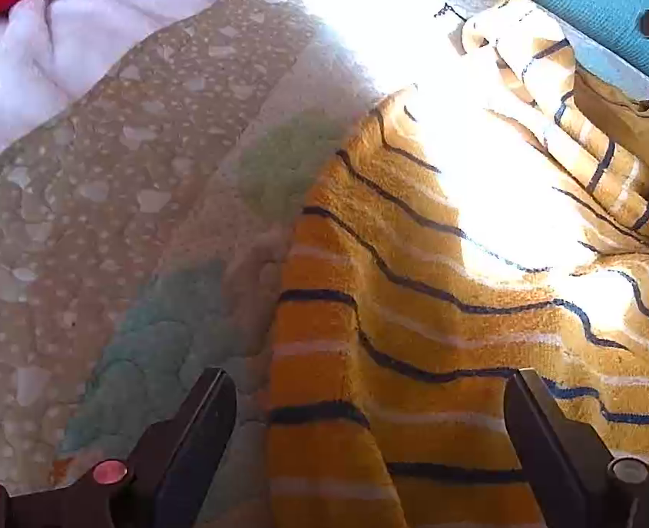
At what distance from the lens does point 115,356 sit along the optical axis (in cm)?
14.2

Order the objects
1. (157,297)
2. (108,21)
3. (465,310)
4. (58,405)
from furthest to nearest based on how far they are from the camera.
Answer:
(108,21) > (465,310) > (157,297) > (58,405)

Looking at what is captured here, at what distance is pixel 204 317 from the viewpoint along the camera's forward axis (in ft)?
0.53

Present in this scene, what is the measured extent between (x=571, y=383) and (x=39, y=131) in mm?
265

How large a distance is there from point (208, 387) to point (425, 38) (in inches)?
14.23

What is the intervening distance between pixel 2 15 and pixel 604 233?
438 mm

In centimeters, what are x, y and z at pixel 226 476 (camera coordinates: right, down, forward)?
(-3.0, 6.3, 13.0)

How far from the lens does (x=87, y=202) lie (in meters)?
0.18

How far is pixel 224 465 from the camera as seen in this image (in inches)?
5.18

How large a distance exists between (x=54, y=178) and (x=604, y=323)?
265mm

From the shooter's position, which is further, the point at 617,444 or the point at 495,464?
the point at 617,444

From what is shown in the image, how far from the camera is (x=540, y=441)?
0.287 feet

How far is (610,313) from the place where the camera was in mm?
207

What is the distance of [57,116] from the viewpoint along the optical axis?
0.20 m

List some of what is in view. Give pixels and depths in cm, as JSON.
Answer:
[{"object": "small mustard-yellow sweater", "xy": [452, 351], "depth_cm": 17.5}, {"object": "patterned quilt", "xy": [68, 228], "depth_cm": 16.7}]

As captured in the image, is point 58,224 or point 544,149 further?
point 544,149

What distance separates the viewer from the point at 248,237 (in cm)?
19.1

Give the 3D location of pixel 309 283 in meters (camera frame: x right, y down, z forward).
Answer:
(-0.005, 0.006, 0.160)
